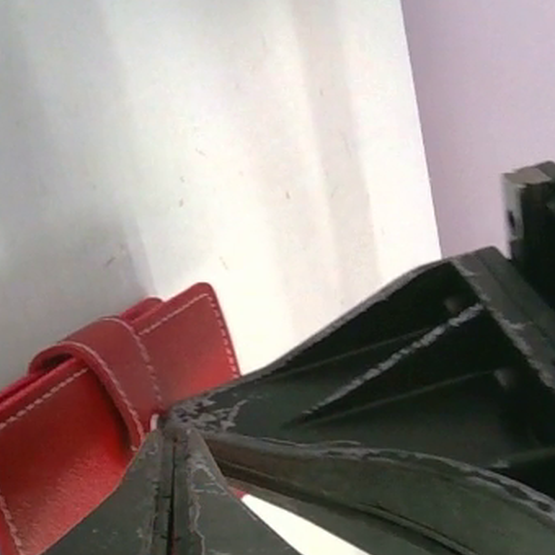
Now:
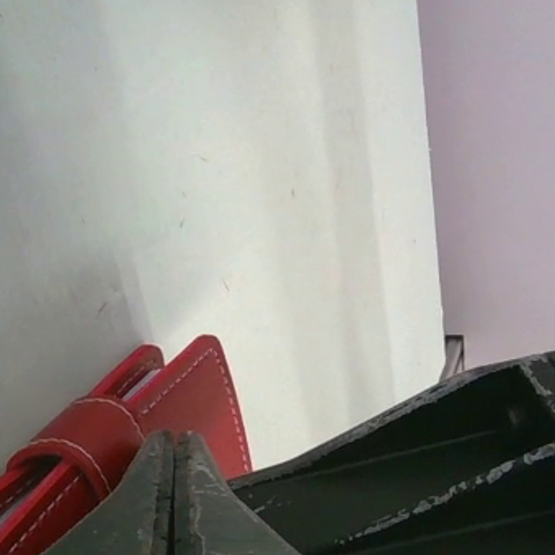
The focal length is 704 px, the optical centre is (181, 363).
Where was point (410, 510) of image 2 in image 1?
[362, 377]
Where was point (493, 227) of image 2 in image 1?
hidden
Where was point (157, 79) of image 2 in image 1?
[156, 81]
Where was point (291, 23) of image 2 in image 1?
[280, 50]
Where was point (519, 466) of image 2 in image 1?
[448, 328]
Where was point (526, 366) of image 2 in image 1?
[456, 260]
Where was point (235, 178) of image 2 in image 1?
[231, 173]
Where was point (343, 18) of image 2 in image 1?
[332, 51]
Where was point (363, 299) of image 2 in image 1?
hidden
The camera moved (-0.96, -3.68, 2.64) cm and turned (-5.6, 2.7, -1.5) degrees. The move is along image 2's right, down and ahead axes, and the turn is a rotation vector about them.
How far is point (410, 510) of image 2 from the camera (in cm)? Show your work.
Match in image 1: (362, 377)
Lens distortion: small
Without the rotation = (362, 377) rotated by (5.6, -2.7, 1.5) degrees = (328, 313)
Disparity in y = 313 - 510 = -197 px
Pixels from centre = 313 - 363 = -50 px
Depth = (focal length · move down - pixels from centre · move ahead) / disparity = (704 · (-3.68) - (-50) · 2.64) / (-197) = (-2590.72 - (-132)) / (-197) = -2458.72 / (-197) = 12.5 cm
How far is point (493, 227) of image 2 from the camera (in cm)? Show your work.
Match in image 1: hidden, so can't triangulate
Depth ≈ 61.7 cm
